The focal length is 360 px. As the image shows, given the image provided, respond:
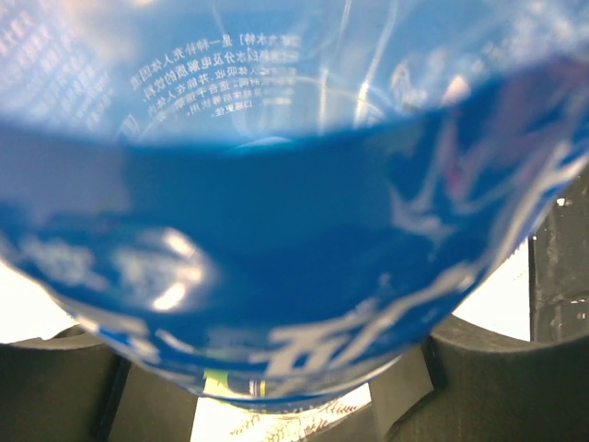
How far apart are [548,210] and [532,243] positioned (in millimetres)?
30

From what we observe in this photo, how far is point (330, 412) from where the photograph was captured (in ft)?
0.85

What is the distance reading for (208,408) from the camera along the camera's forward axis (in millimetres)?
254

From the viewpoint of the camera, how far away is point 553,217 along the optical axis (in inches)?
10.89

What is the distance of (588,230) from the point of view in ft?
0.91

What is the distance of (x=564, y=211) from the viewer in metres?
0.28

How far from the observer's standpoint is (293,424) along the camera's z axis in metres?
0.26

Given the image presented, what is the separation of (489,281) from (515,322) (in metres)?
0.04

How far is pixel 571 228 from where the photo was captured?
27.7 cm

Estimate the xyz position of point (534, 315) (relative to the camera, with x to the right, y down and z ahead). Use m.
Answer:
(0.189, 0.070, 0.273)

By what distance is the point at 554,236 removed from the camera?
27.6 centimetres

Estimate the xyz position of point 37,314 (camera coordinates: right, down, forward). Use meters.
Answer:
(-0.175, 0.063, 0.249)

